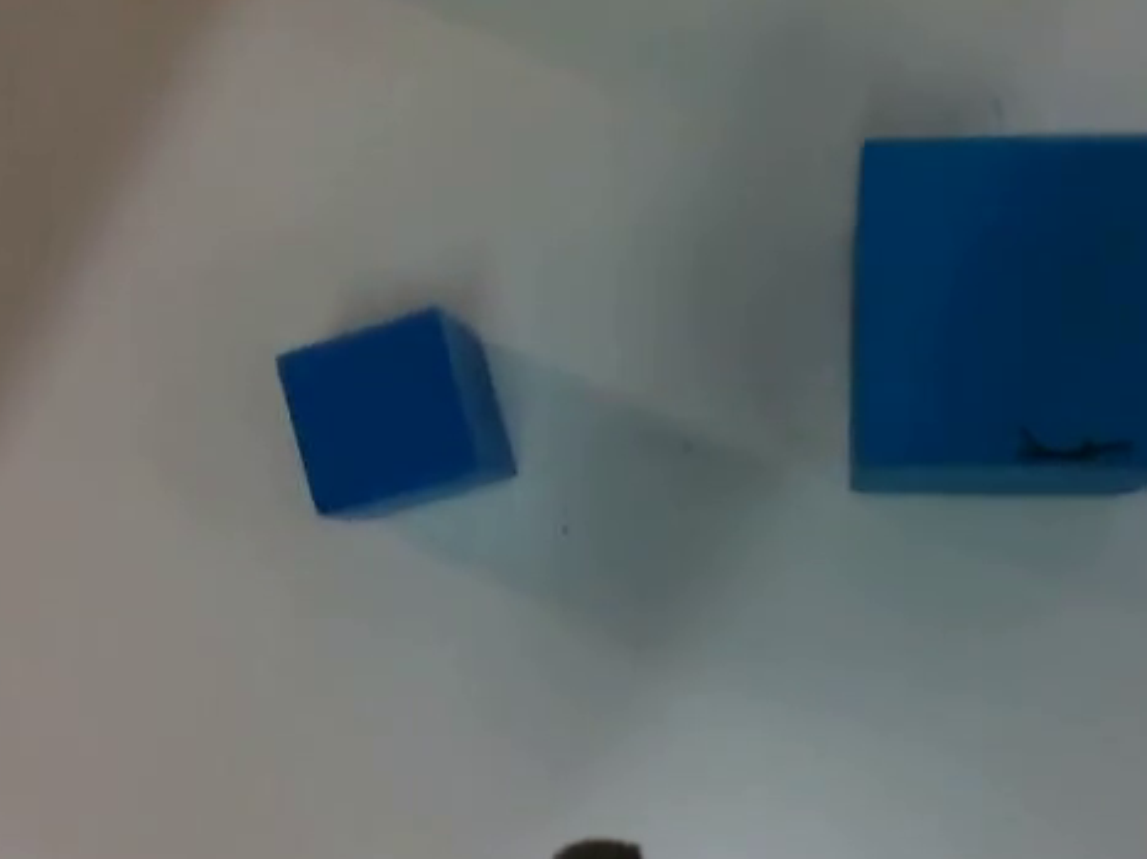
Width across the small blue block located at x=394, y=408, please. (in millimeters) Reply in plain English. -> Maybe 36 mm.
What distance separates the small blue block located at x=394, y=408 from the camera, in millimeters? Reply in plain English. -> I'd say 247 mm.
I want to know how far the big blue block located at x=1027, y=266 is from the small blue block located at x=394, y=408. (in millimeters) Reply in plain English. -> Somewhere around 104 mm.
